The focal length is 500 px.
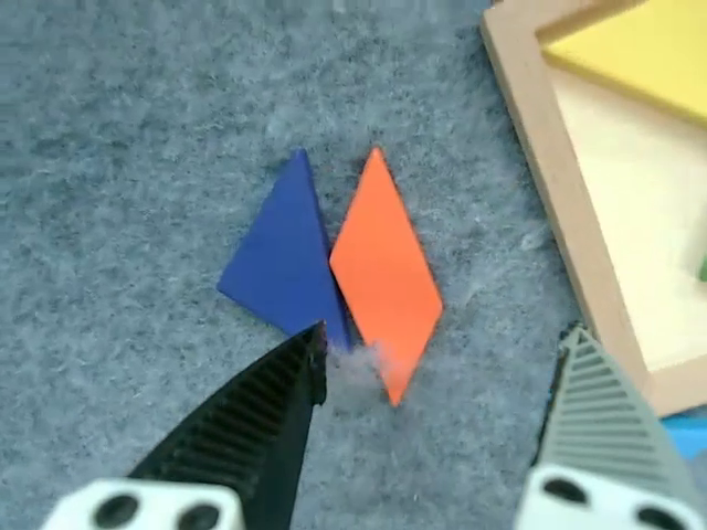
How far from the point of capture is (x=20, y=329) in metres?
0.159

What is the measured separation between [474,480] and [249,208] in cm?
10.8

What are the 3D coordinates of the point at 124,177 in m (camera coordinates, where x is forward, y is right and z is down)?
(0.146, -0.067, -0.026)

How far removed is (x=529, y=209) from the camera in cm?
13.8

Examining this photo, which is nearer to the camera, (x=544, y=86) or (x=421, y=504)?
(x=544, y=86)

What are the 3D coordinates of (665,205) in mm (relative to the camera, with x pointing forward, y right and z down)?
(133, 83, -16)

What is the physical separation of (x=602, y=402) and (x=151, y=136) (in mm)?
131

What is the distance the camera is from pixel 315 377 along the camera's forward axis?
116mm

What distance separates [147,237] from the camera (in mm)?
149

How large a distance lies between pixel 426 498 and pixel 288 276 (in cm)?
8.4

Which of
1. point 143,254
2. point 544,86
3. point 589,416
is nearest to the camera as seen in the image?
point 589,416

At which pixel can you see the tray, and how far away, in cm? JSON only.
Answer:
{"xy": [550, 187], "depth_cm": 12.9}

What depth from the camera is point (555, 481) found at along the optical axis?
73 millimetres

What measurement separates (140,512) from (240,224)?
0.292 ft

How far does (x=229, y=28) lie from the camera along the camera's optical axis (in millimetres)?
135

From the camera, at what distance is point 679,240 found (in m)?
0.134

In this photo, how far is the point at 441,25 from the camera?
0.429ft

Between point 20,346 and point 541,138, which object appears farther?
point 20,346
